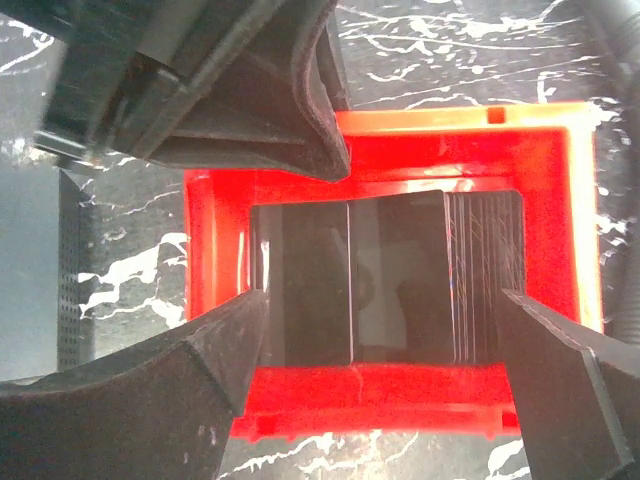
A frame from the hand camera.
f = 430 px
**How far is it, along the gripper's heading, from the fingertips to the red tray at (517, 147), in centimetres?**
Around 6.2 cm forward.

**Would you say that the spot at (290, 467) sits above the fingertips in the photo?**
No.

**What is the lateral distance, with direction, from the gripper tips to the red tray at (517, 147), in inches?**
2.2 in to the right, more or less.

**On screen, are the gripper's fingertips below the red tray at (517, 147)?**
Yes.

